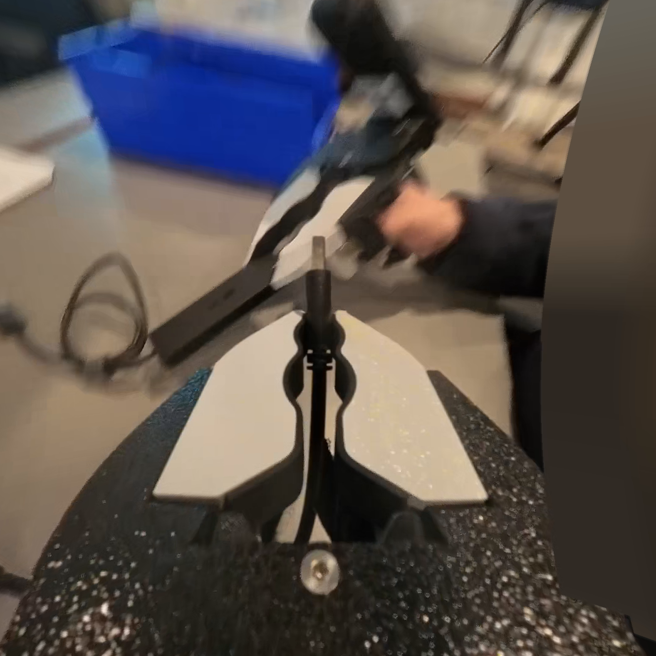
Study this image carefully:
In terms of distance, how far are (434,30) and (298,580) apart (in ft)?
13.241

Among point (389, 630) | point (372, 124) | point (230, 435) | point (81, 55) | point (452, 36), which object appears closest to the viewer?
point (389, 630)

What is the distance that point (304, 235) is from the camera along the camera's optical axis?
0.224 metres

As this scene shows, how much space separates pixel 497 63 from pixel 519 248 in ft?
10.591

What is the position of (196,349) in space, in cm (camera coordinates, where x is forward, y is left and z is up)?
(22.3, 9.0, -1.5)

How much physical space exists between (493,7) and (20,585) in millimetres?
4087

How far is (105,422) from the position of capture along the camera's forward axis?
8.25 inches

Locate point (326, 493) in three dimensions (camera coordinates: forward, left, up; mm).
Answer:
(197, 1, -100)

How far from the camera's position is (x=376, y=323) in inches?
12.09

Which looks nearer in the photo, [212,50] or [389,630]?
[389,630]

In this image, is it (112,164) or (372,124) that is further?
(112,164)

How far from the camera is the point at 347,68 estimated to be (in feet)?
0.725

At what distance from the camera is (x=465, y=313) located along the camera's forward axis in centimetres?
33.5

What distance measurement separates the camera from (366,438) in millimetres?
75

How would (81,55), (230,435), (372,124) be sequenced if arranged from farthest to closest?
1. (81,55)
2. (372,124)
3. (230,435)

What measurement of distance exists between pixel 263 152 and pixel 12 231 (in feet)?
0.897

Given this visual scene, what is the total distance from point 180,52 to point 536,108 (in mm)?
3734

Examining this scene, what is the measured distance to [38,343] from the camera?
24.0cm

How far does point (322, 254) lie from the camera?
122 mm

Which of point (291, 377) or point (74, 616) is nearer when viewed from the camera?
point (74, 616)

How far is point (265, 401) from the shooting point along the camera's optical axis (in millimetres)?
84

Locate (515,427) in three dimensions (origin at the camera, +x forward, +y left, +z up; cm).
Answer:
(25.6, -14.0, -7.5)

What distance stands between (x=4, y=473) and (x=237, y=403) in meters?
0.200
